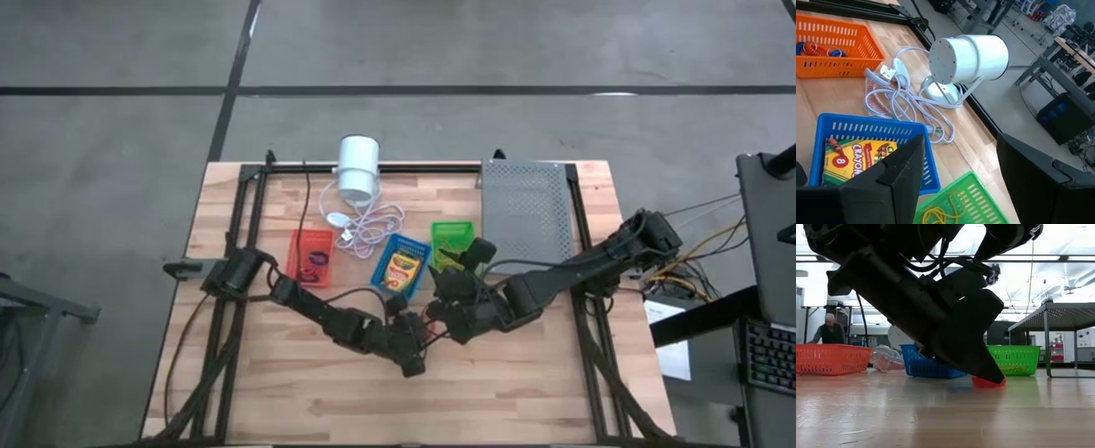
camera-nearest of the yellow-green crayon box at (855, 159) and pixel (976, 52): the yellow-green crayon box at (855, 159)
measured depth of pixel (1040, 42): 4.64 m
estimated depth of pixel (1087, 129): 2.21 m
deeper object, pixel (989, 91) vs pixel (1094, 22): pixel (1094, 22)
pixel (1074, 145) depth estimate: 2.55 m
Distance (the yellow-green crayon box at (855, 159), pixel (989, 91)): 2.34 m
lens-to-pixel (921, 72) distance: 0.53 m
